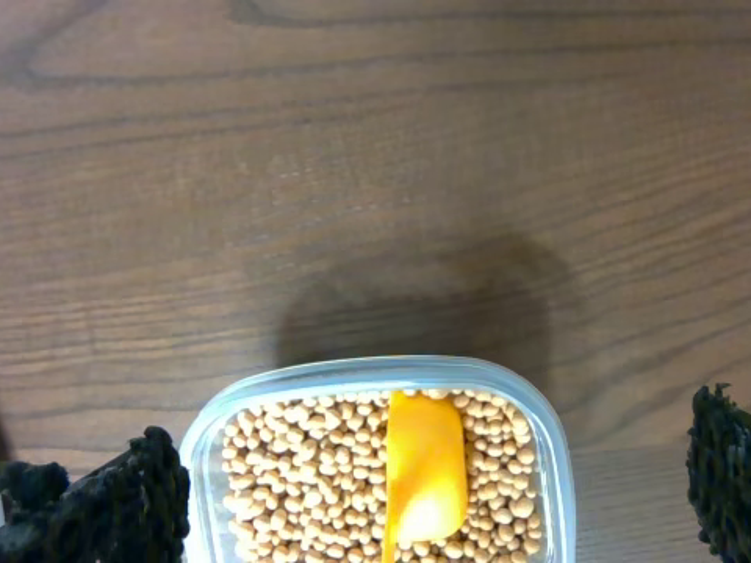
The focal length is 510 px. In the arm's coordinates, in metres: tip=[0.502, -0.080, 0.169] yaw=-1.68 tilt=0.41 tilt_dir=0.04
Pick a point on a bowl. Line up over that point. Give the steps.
Bowl: at (399, 372)
Where the gripper would land: (436, 358)
Offset right in the picture ~ -0.015 m
Offset up in the picture ~ -0.007 m
Picture right, in the arm's axes = (cos(yaw), sin(yaw)) = (cos(-1.68), sin(-1.68)) = (-0.109, -0.994)
Picture up, in the arm's axes = (-sin(yaw), cos(yaw)) = (0.994, -0.109)
Move = offset right * picture right + offset up * picture up = -0.015 * (-0.109, -0.994) + (-0.007) * (0.994, -0.109) = (-0.005, 0.016) m
Target = tip + move = (0.502, -0.080) + (-0.005, 0.016) = (0.497, -0.064) m
Length of the move = sqrt((-0.005)**2 + 0.016**2) = 0.017 m
Lined up before moving (within 0.02 m)? 0.017 < 0.02, so yes
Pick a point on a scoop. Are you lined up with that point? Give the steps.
Scoop: at (427, 474)
Where the gripper would land: (436, 358)
Offset right in the picture ~ -0.003 m
Offset up in the picture ~ -0.048 m
Picture right, in the arm's axes = (cos(yaw), sin(yaw)) = (cos(-1.68), sin(-1.68)) = (-0.109, -0.994)
Picture up, in the arm's axes = (-sin(yaw), cos(yaw)) = (0.994, -0.109)
Move = offset right * picture right + offset up * picture up = -0.003 * (-0.109, -0.994) + (-0.048) * (0.994, -0.109) = (-0.047, 0.008) m
Target = tip + move = (0.502, -0.080) + (-0.047, 0.008) = (0.455, -0.072) m
Length of the move = sqrt((-0.047)**2 + 0.008**2) = 0.048 m
Lined up (within 0.02 m)? 0.048 >= 0.02, so no
